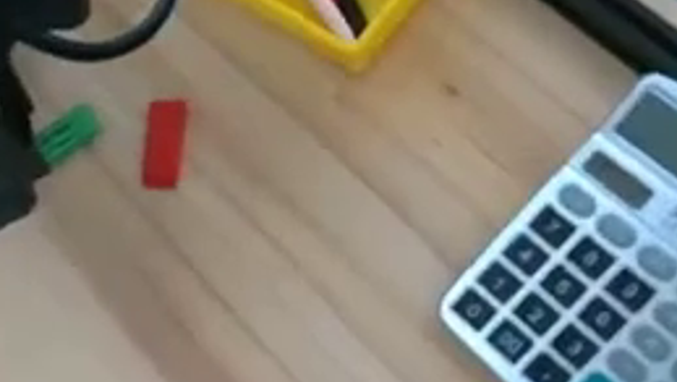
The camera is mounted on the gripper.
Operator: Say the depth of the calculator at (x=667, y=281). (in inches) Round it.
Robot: Measured from the camera, the calculator at (x=667, y=281) is 15 inches away.
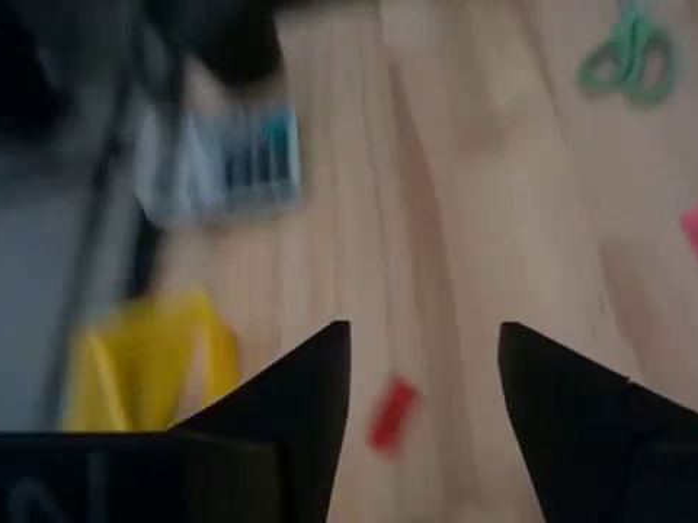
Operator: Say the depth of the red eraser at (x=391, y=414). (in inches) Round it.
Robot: Measured from the camera, the red eraser at (x=391, y=414) is 13 inches away.
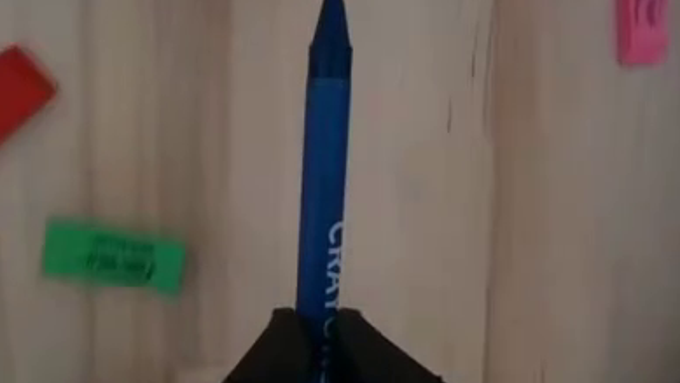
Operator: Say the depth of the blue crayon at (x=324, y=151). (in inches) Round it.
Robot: Measured from the camera, the blue crayon at (x=324, y=151) is 4 inches away.
